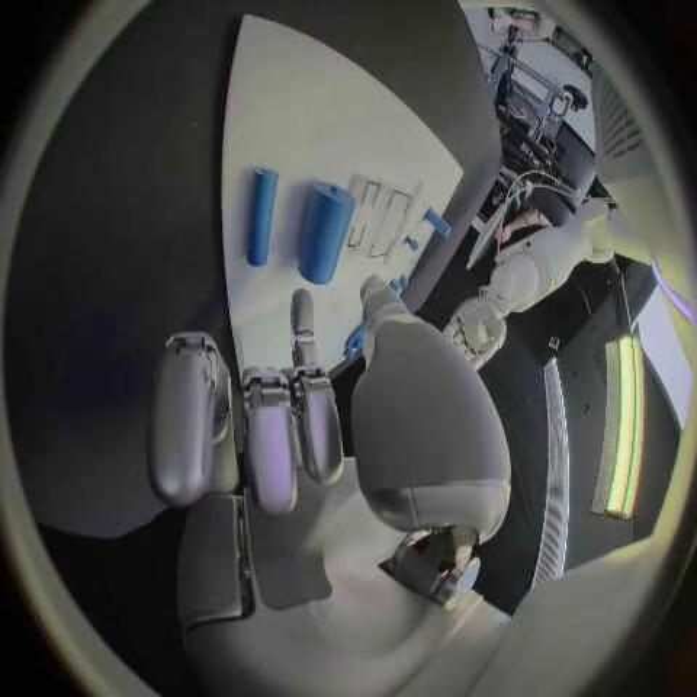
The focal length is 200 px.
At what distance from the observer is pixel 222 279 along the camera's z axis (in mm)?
125

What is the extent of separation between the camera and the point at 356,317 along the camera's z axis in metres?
0.346

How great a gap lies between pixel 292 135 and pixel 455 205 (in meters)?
0.406

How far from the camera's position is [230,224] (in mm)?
101

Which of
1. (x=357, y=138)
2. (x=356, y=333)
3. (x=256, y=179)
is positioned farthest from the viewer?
(x=356, y=333)

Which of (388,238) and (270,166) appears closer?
(270,166)

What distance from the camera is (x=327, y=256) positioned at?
0.140 metres

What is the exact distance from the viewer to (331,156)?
4.67 inches

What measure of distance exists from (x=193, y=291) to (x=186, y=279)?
0.033ft

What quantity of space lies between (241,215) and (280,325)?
11.2 cm

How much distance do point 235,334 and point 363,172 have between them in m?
0.164

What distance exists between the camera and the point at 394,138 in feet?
0.460

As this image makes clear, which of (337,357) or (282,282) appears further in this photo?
(337,357)

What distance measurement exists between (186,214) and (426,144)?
9.55 inches

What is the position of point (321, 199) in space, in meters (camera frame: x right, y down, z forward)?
(-0.015, -0.078, 0.115)

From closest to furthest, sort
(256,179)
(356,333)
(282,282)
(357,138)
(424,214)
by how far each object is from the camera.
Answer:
(256,179)
(357,138)
(282,282)
(424,214)
(356,333)

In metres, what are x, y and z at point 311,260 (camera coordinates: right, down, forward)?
(-0.025, -0.053, 0.143)

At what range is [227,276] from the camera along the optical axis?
0.122m

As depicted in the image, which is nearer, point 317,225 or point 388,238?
point 317,225

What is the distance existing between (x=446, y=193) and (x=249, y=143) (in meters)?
0.340

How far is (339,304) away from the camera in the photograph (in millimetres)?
269

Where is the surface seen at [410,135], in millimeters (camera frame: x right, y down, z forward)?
(67, -173, 148)

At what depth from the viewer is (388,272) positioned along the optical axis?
1.037ft
